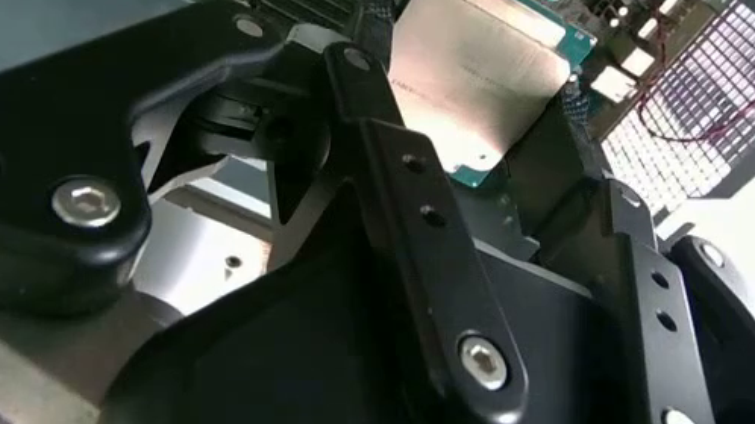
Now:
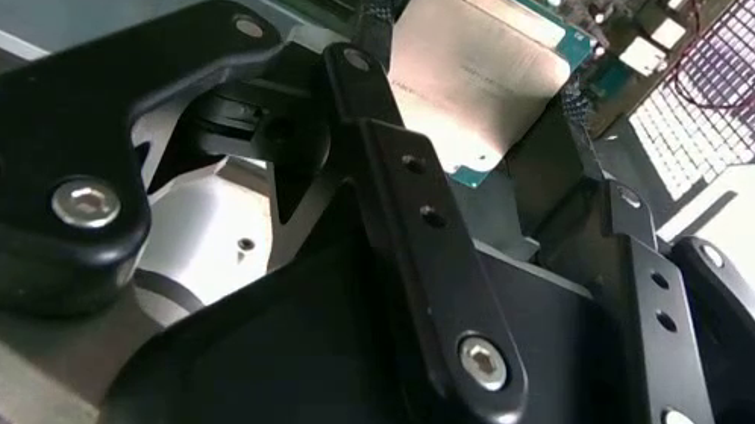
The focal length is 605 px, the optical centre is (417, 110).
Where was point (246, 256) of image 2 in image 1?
[233, 273]
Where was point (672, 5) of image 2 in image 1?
[642, 34]
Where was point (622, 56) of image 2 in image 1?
[594, 84]
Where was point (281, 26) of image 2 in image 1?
hidden
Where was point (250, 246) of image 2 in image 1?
[238, 263]
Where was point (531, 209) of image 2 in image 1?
on the gripper
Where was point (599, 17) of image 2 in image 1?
hidden
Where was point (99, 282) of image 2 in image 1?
on the gripper
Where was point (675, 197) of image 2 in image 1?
hidden
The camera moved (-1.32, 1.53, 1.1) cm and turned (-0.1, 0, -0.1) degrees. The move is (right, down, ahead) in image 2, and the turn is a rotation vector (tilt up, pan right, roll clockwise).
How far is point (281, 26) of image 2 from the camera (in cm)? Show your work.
Same point in image 1: hidden, so can't triangulate
Estimated depth ≈ 34.1 cm
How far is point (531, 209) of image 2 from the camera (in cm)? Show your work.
Same point in image 1: it moves with the camera, so can't triangulate
Estimated depth ≈ 13.8 cm
